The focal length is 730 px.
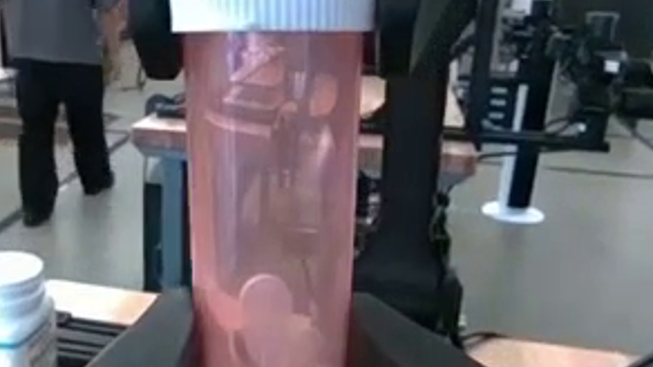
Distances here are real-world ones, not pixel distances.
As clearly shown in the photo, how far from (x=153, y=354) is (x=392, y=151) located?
504 mm

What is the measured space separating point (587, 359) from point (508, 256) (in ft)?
7.795

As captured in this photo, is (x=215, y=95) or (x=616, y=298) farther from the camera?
(x=616, y=298)

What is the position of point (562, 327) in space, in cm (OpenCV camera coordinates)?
(76.0, 47.5, 250.1)

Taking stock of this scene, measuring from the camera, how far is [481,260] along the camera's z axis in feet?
9.911

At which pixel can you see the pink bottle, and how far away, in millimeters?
(273, 220), 91 millimeters

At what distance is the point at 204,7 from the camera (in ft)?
0.286

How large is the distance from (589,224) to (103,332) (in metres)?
3.155

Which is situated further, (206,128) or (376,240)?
(376,240)

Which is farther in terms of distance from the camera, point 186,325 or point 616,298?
point 616,298

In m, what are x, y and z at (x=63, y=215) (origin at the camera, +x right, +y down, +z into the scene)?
(-1.240, 0.152, 3.278)

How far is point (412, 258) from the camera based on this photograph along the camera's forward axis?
1.900 feet

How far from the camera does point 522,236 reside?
10.901 feet

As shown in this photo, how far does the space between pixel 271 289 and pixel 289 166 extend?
16 millimetres

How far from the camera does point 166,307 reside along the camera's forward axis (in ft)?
0.313

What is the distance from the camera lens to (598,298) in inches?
108.00

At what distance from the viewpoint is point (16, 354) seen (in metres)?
0.315

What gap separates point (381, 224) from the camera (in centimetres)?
58.2
